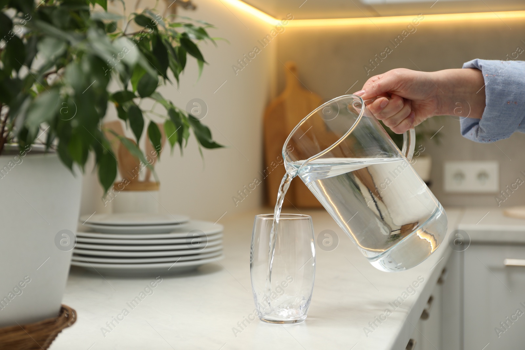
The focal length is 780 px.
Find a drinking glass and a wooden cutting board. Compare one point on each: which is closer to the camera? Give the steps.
Drinking glass: pixel (284, 268), depth ≈ 100.6 cm
Wooden cutting board: pixel (278, 135), depth ≈ 234.2 cm
Depths: 100.6 < 234.2
Closer to the camera: drinking glass
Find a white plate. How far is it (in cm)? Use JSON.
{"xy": [144, 267], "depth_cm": 122.9}
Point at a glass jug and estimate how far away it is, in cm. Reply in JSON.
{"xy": [367, 183], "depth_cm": 95.9}
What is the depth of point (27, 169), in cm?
84.4
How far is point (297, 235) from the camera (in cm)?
101.2
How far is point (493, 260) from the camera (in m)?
1.698
